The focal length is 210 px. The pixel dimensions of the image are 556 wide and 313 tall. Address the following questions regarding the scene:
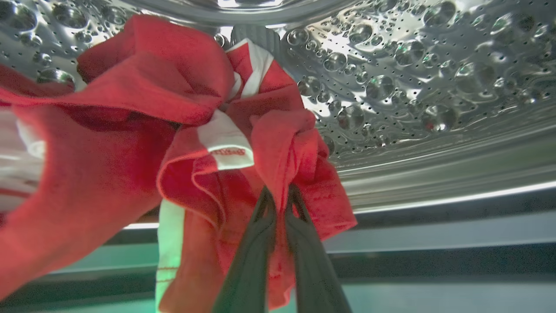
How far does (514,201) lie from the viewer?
0.185m

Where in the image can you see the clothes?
(130,130)

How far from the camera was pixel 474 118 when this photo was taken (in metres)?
0.209
